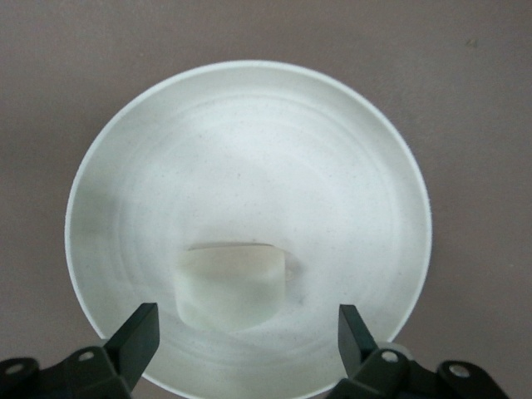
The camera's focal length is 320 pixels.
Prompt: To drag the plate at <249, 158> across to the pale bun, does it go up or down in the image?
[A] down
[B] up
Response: A

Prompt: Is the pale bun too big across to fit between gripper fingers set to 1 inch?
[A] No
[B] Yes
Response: B

